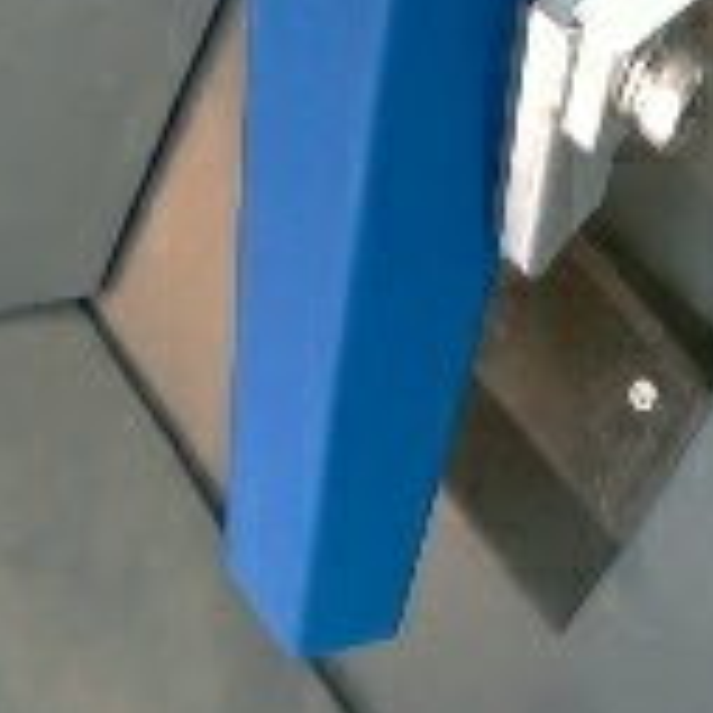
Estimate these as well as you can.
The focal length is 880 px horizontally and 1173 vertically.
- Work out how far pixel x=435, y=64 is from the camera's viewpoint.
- about 4.8 inches
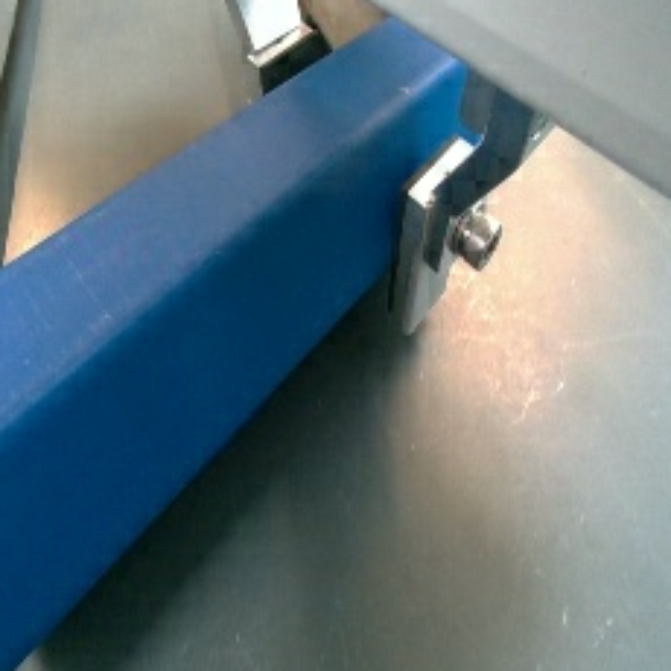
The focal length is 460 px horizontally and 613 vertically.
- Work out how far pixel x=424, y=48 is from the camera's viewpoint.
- about 5.5 inches
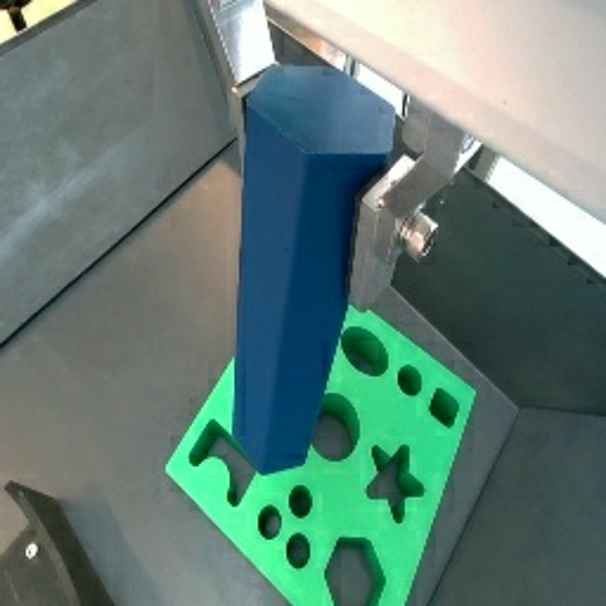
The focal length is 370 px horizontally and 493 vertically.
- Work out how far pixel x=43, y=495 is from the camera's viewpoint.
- about 14.3 inches
